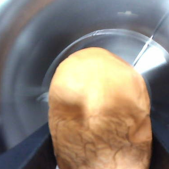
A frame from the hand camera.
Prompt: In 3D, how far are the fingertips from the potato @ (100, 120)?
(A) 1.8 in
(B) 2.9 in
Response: A

